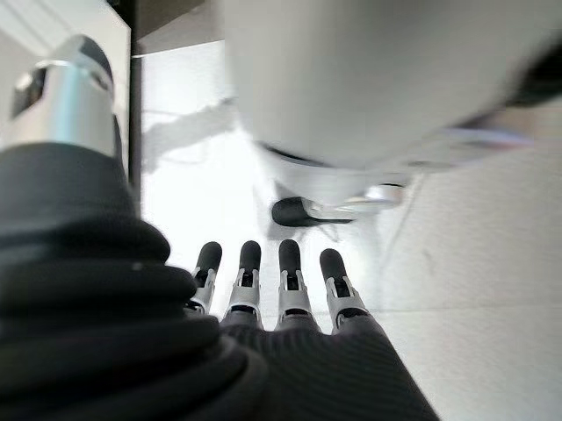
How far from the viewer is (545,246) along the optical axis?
552mm

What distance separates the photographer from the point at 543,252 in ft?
1.804

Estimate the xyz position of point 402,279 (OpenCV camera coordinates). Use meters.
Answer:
(0.278, 0.167, 0.553)

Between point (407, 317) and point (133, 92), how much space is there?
30.33 inches

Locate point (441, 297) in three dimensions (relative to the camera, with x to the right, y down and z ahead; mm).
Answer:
(344, 198, 541)

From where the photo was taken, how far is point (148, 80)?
26.88 inches

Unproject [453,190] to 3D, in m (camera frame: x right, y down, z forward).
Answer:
(0.400, -0.008, 0.587)

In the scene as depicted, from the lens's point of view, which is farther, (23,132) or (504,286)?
(504,286)

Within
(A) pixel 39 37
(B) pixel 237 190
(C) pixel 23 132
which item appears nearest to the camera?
(C) pixel 23 132

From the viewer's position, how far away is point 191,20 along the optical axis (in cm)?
71.1

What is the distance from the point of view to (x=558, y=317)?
0.522 m

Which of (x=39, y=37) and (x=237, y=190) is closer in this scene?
(x=39, y=37)

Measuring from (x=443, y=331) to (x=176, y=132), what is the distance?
68.1cm

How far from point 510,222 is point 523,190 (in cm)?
7.5

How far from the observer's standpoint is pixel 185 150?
0.638m

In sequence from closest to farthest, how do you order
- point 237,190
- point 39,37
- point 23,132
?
point 23,132, point 39,37, point 237,190

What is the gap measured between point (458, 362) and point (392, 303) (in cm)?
14.1

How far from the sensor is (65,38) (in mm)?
471

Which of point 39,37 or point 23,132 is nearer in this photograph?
point 23,132

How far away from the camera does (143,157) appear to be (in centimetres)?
63.6

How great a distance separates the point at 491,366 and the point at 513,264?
193 millimetres

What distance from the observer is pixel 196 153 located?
25.02 inches

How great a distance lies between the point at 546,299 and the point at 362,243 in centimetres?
34.4
